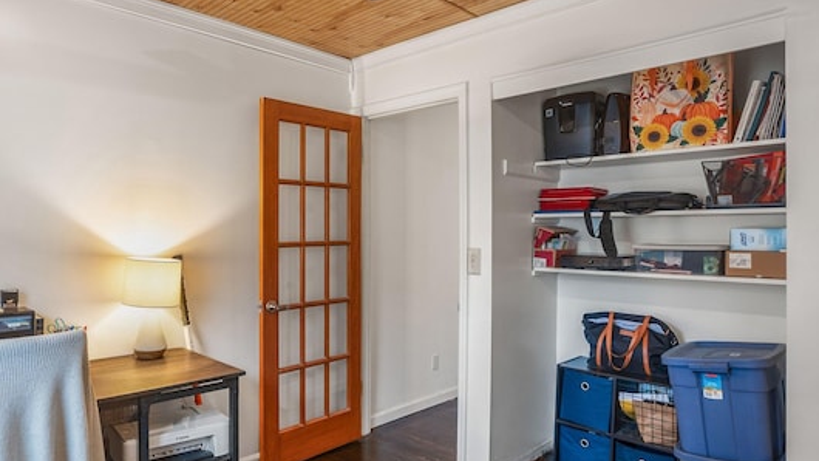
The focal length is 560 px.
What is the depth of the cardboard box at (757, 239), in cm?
238.6
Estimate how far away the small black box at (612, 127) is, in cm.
284.4
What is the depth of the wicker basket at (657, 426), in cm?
264.5
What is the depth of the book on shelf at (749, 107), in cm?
235.2
